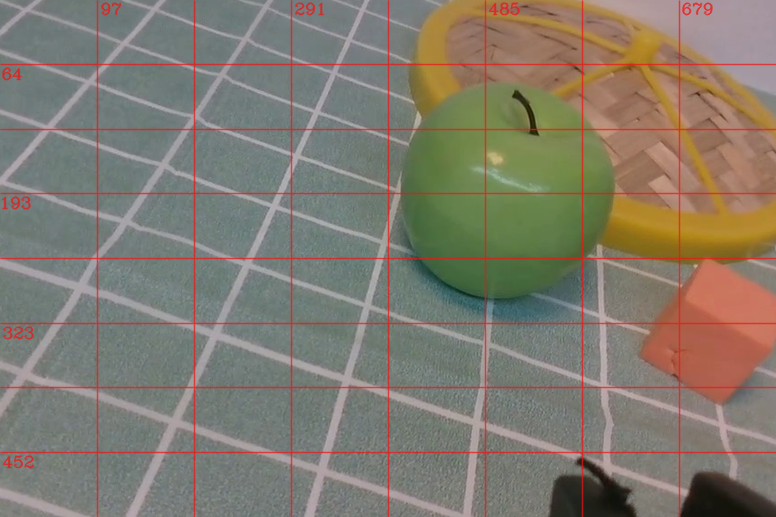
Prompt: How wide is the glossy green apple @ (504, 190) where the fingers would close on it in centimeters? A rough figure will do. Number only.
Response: 8

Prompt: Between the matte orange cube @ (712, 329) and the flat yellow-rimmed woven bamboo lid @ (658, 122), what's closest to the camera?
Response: matte orange cube

